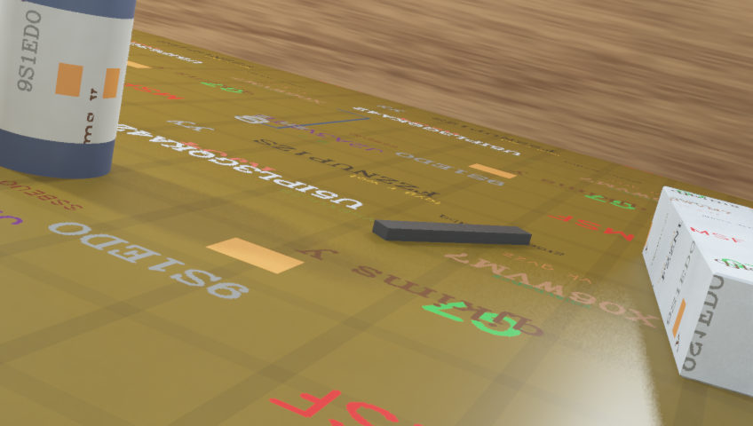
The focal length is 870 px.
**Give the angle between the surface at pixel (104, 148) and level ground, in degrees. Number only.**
90

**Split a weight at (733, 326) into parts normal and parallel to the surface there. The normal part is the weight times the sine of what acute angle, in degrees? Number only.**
0

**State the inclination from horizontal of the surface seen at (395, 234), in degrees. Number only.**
90

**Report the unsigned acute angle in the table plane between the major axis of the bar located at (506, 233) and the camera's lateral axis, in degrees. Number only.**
33

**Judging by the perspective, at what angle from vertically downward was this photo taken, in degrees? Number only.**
76

